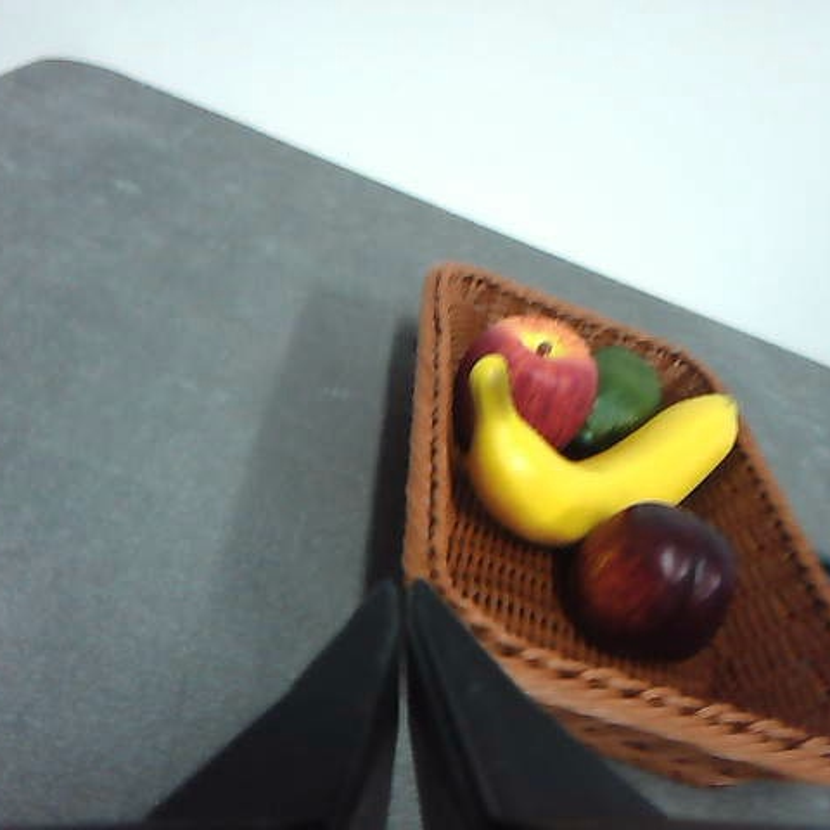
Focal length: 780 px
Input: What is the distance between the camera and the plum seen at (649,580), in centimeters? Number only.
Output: 30.0
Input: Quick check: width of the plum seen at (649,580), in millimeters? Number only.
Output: 67
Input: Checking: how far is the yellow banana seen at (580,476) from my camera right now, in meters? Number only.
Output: 0.344
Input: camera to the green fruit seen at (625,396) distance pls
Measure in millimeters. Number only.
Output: 417
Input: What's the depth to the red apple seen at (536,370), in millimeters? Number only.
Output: 370
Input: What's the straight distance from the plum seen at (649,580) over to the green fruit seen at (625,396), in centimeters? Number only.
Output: 13.9
